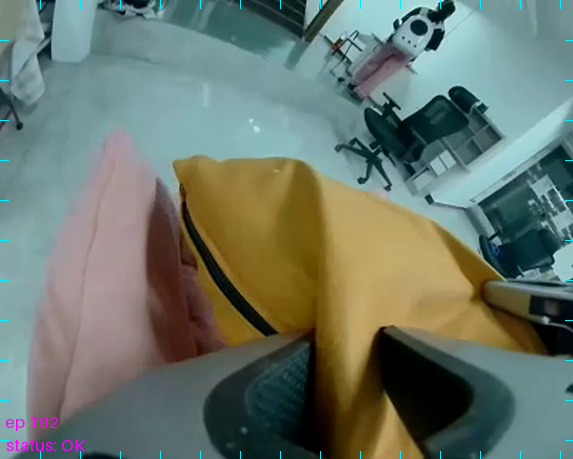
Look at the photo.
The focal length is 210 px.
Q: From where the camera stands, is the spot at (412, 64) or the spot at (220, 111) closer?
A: It's the spot at (220, 111).
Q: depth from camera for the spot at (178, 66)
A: That's 1.33 meters.
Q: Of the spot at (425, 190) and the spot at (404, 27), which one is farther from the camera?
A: It would be the spot at (425, 190).
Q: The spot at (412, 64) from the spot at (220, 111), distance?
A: The distance is about 2.95 meters.
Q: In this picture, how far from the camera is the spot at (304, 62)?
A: Close to 1.92 meters.
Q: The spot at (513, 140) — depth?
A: It's about 1.44 meters away.
